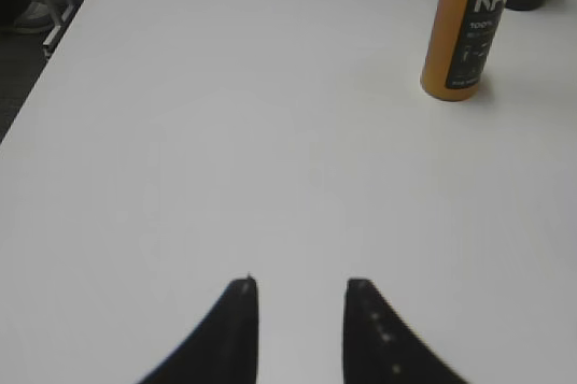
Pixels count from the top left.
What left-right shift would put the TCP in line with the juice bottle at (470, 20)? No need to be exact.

Best guess: 14cm right.

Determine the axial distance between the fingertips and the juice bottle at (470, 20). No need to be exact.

Estimated 36cm.

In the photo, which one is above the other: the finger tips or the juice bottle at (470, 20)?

In the photo, the juice bottle at (470, 20) is above the finger tips.

